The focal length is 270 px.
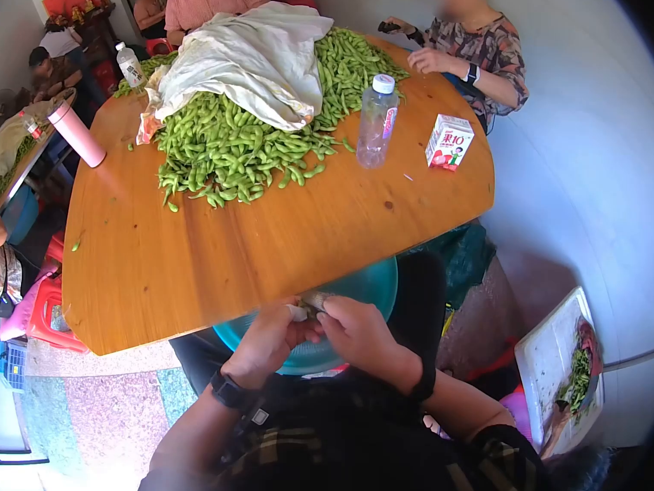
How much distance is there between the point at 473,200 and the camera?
46.7 cm

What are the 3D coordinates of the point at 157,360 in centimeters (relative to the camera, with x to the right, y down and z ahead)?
(-78.4, 55.6, 97.2)

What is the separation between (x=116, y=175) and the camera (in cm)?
47.9

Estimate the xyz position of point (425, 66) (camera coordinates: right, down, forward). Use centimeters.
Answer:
(30.3, -51.0, 59.9)

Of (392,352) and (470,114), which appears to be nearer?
(392,352)

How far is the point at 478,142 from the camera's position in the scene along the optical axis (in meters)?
0.552

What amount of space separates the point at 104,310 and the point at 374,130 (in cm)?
58.3

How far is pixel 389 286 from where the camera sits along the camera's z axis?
55.2 cm

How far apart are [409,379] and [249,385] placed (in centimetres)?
19.8

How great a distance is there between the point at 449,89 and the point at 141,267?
3.048ft

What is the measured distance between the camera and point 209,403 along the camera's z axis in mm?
267

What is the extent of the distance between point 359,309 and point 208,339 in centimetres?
33.2

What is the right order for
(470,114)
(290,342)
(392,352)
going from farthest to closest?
(470,114)
(290,342)
(392,352)

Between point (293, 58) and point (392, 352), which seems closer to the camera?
point (392, 352)

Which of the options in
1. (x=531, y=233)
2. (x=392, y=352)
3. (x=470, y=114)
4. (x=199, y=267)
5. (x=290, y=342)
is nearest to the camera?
(x=392, y=352)

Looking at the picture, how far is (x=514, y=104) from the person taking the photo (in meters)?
0.603

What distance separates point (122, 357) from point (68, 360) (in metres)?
0.463

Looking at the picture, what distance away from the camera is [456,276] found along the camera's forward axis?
117.0 cm

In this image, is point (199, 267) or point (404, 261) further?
point (404, 261)

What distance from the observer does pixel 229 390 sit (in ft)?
0.888

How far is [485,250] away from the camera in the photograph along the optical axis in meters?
1.219

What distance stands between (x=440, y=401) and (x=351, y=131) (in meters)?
0.514

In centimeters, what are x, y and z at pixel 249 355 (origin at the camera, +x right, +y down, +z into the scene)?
(-9.1, 13.4, 29.0)
